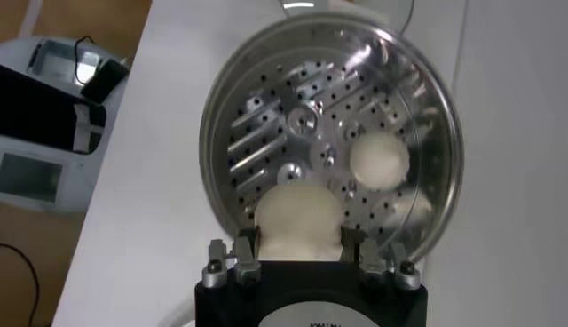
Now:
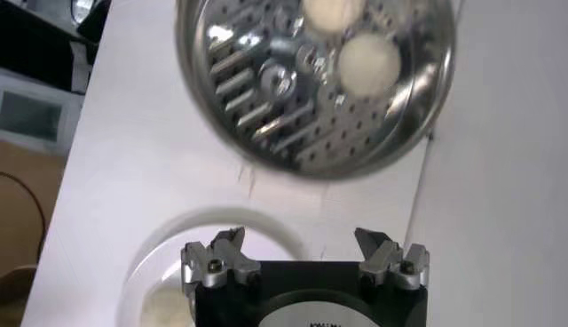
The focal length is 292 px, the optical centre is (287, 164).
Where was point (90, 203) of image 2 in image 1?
[98, 291]
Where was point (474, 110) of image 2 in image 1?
[473, 175]
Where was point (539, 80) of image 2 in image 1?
[530, 144]
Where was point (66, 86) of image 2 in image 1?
[68, 147]
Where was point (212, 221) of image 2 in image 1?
hidden
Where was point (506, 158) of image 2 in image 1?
[508, 220]
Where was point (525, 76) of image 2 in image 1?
[518, 141]
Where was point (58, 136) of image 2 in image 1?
[56, 195]
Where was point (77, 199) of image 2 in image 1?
[86, 287]
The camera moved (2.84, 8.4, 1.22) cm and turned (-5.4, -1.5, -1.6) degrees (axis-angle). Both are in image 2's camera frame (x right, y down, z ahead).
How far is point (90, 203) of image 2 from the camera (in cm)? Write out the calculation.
Same point in image 1: (98, 291)
Lens distortion: small
Corrected for the turn = (98, 291) rotated by (5.4, 1.5, 1.6) degrees = (112, 253)
Parallax in y = 253 - 203 = 50 px
Pixels from centre = 253 - 164 = 89 px
Depth = (focal length * move down - pixels from centre * move ahead) / parallax = (292 * 8.4 - 89 * 1.22) / 50 = (2452.8 - 108.58) / 50 = 2344.22 / 50 = 46.9 cm
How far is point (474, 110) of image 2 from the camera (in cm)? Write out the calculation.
Same point in image 1: (473, 175)
Lens distortion: small
Corrected for the turn = (473, 175) rotated by (5.4, 1.5, 1.6) degrees = (484, 153)
Parallax in y = 153 - 110 = 43 px
Pixels from centre = 153 - 164 = -11 px
Depth = (focal length * move down - pixels from centre * move ahead) / parallax = (292 * 8.4 - (-11) * 1.22) / 43 = (2452.8 - (-13.42)) / 43 = 2466.22 / 43 = 57.4 cm
